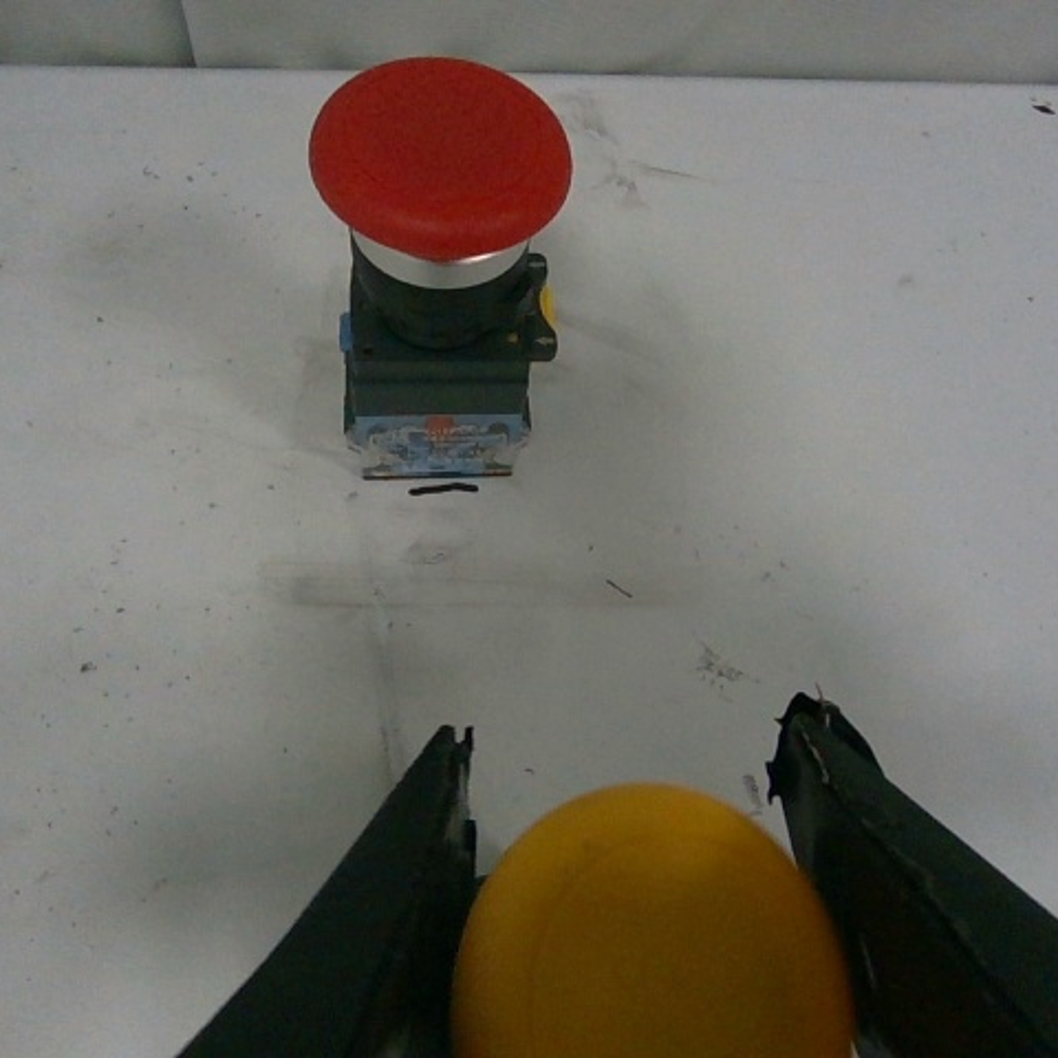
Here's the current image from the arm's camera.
**Turn this photo 90° to the right: does the yellow button at (642, 926) end up below or above the red-capped button at (437, 155)?**
below

**If fog creeps into the image from the bottom edge, which of the yellow button at (642, 926) or the red-capped button at (437, 155) is swallowed first?**
the yellow button

**If the red-capped button at (437, 155) is handed over to where the yellow button at (642, 926) sits, which way does it travel in the image, left or right?**
right

**If they were exactly equal in size, which would fill less of the frame: the yellow button at (642, 926) or the red-capped button at (437, 155)?**
the red-capped button

**First claim: the yellow button at (642, 926) is nearer the camera than the red-capped button at (437, 155). Second claim: the red-capped button at (437, 155) is nearer the camera than the yellow button at (642, 926). Which is true, the first claim or the second claim?**
the first claim

